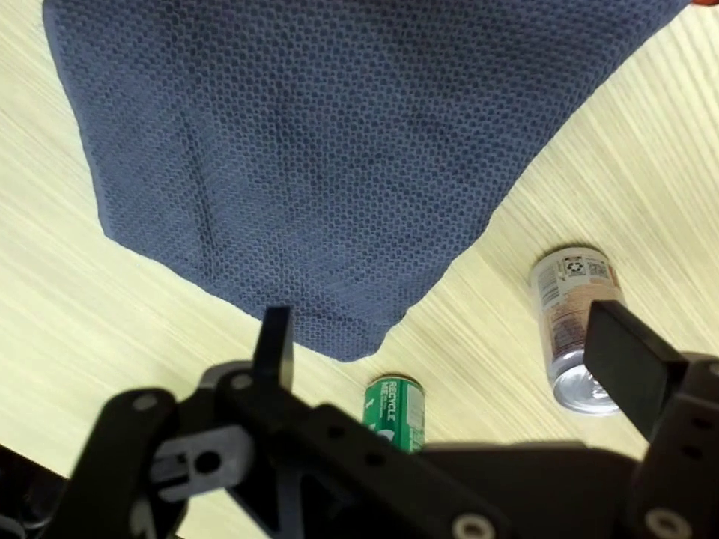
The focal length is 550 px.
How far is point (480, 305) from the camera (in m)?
0.437
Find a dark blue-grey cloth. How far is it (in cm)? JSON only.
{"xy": [317, 133], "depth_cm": 31.3}
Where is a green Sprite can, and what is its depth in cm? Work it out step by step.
Pixel: (393, 416)
Opposite edges: (363, 412), (423, 414)
Size in the image = sqrt((423 - 363)^2 + (414 - 412)^2) = 60 px
Physical size ≈ 5.4 cm
Depth = focal length * physical size / size in the image = 550 * 5.4 / 60 = 49.5 cm
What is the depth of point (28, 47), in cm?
34.8
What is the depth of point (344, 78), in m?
0.292
